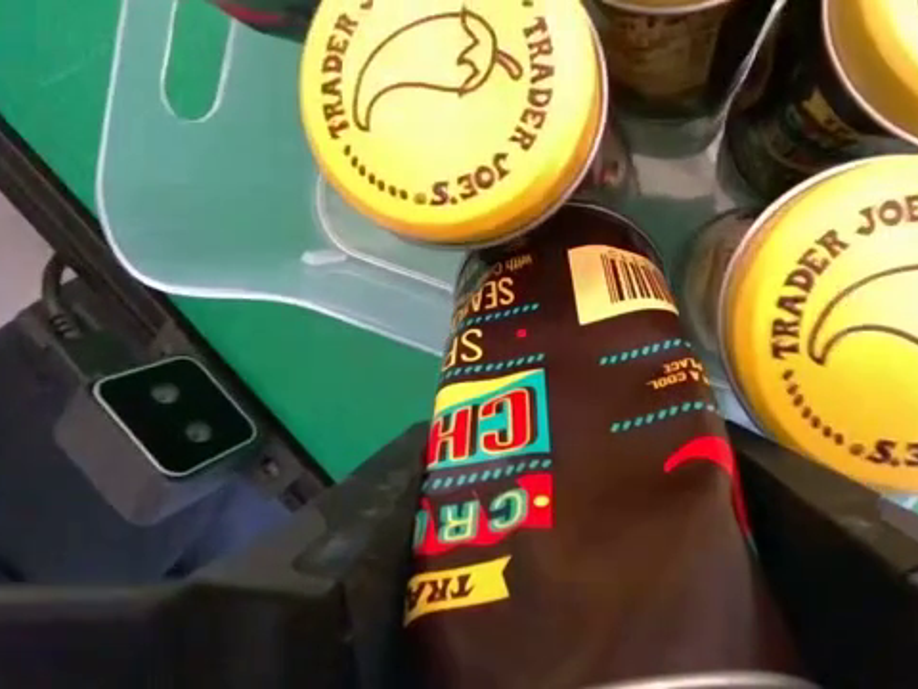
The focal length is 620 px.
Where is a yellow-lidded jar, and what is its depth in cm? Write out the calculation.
Location: (456, 98)
Opposite edges: (305, 122), (603, 122)
Size in pixels = 603 − 305 = 298 px
Actual size ≈ 4.9 cm
Distance = focal length × actual size ÷ size in pixels = 620 × 4.9 ÷ 298 = 10.2 cm
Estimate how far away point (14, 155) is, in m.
0.249
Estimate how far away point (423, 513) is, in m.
0.081
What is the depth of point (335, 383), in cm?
23.6
